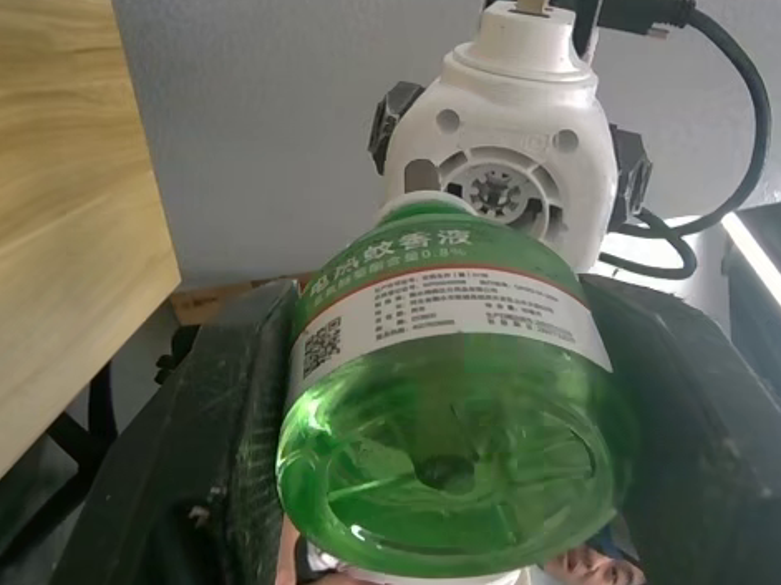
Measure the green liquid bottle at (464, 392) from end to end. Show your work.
Actual size ≈ 4.5 cm
Edges: (440, 575), (487, 220)
Size in the image = √((487 − 440)² + (575 − 220)²) = 358 px
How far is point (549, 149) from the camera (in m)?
0.155
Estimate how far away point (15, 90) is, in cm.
38.0
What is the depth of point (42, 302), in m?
0.364
